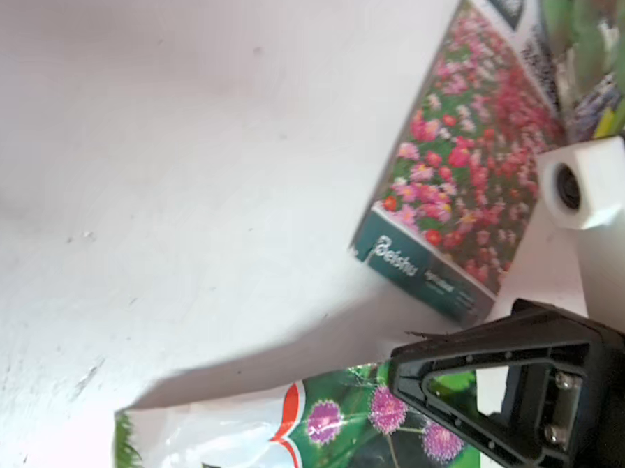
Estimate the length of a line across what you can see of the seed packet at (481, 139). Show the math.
Actual span ≈ 15.9 cm
Endpoints: (413, 295), (537, 12)
Span in the image = sqrt((537 - 413)^2 + (295 - 12)^2) = 309 px
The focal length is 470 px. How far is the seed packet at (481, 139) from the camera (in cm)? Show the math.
Distance from the camera = focal length * actual span / span in the image = 470 * 15.9 / 309 = 24.2 cm
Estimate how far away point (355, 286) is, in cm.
21.5
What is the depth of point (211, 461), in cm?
17.8
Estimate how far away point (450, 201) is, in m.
0.237
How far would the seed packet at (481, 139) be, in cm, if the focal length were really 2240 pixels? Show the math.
Distance from the camera = focal length * actual span / span in the image = 2240 * 15.9 / 309 = 115.3 cm
